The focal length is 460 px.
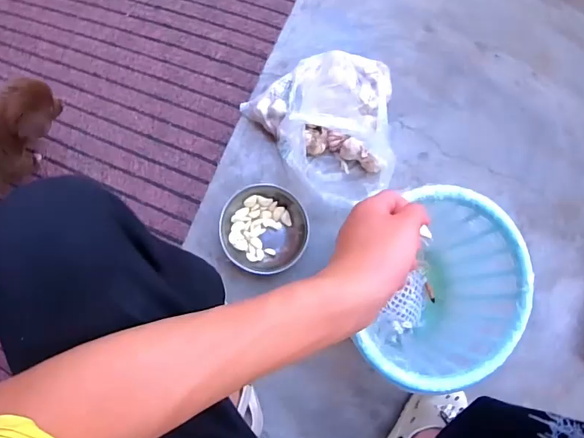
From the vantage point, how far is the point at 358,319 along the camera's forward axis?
0.292 metres

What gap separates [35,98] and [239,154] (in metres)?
0.357

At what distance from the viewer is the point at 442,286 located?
0.689 m

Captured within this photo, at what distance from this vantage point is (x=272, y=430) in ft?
2.340

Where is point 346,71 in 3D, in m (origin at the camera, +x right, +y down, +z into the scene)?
(0.095, -0.249, 0.741)

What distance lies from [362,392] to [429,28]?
70.1 centimetres

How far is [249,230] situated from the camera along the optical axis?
0.742 meters

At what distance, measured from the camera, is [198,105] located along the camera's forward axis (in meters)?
0.788

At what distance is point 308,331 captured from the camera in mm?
274

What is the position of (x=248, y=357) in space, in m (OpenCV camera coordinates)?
(-0.025, 0.080, 0.254)

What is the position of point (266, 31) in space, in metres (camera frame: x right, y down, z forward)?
(-0.045, -0.357, 0.817)

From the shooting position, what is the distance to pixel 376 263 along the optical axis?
30.0 centimetres

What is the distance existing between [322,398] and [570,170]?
25.60 inches

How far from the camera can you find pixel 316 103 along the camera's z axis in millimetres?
674

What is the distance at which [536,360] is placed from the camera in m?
0.736
